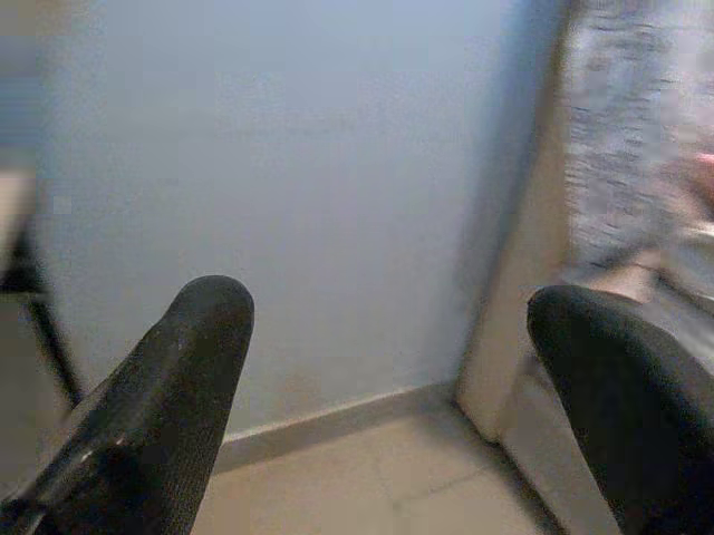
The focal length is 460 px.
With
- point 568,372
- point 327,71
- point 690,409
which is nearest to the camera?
point 690,409

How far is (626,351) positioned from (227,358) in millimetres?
69

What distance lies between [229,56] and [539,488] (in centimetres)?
89.8

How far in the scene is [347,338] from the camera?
866 millimetres

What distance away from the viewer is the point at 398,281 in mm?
841

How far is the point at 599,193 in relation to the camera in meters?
0.61

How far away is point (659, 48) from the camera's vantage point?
0.56 metres

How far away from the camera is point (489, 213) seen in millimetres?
837

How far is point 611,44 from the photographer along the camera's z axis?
576 millimetres

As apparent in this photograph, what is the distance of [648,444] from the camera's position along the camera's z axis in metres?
0.07

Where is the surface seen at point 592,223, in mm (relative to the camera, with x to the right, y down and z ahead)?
(318, -63, 626)

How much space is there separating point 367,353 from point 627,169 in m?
0.55

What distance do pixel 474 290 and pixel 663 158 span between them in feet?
1.34

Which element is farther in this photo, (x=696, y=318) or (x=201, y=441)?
(x=696, y=318)

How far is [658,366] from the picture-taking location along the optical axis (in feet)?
0.22

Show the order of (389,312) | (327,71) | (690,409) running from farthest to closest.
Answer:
(389,312), (327,71), (690,409)

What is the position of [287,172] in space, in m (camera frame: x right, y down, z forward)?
(-0.105, -0.136, 0.640)

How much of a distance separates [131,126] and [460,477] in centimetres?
85.6

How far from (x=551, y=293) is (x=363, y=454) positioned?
3.113 feet

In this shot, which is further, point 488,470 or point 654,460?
point 488,470

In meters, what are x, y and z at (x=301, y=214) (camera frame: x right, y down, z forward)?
(-0.091, -0.082, 0.692)

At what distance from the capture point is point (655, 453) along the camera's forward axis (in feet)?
0.22

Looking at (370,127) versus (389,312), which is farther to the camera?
(389,312)
